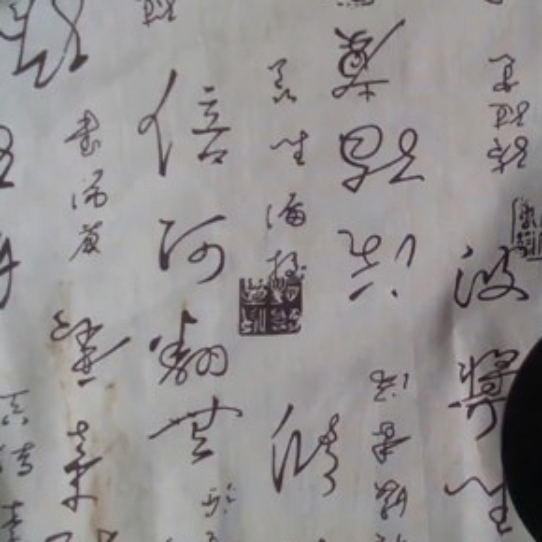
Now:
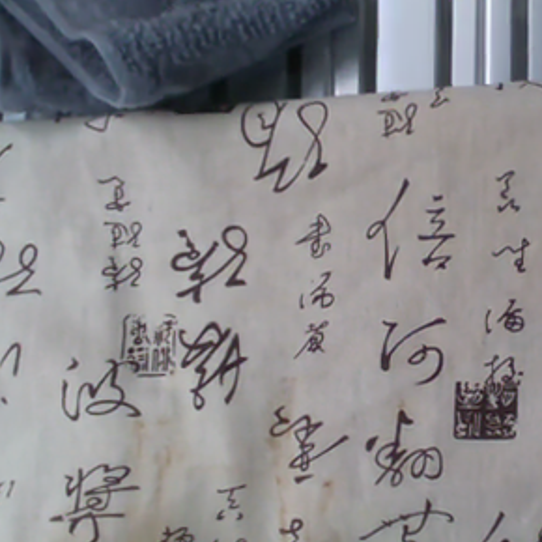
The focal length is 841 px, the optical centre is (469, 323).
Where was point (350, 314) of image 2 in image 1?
[125, 214]
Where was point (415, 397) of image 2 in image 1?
[198, 295]
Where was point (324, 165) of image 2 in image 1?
[84, 57]
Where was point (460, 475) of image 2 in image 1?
[246, 371]
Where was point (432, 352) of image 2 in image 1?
[213, 249]
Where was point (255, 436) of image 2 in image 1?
[34, 341]
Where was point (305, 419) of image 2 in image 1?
[85, 322]
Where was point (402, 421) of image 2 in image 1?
[186, 320]
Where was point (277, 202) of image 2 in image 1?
[40, 98]
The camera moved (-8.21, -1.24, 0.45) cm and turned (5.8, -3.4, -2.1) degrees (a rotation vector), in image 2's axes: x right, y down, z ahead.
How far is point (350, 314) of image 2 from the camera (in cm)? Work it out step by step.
In image 1: (125, 214)
Lens distortion: small
With the camera's turn undone = (125, 214) rotated by (-5.8, 3.4, 2.1) degrees = (187, 290)
Parallax in x = 187 − 350 = -163 px
Pixels from centre = 187 − 469 = -282 px
Depth = (focal length × move right − pixels from centre × move ahead) / parallax = (841 × (-8.21) − (-282) × 0.45) / (-163) = (-6904.61 − (-126.9)) / (-163) = -6777.71 / (-163) = 41.6 cm
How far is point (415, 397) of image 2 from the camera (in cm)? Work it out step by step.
In image 1: (198, 295)
Lens distortion: small
With the camera's turn undone = (198, 295) rotated by (-5.8, 3.4, 2.1) degrees = (251, 371)
Parallax in x = 251 − 415 = -164 px
Pixels from centre = 251 − 469 = -218 px
Depth = (focal length × move right − pixels from centre × move ahead) / parallax = (841 × (-8.21) − (-218) × 0.45) / (-164) = (-6904.61 − (-98.1)) / (-164) = -6806.51 / (-164) = 41.5 cm
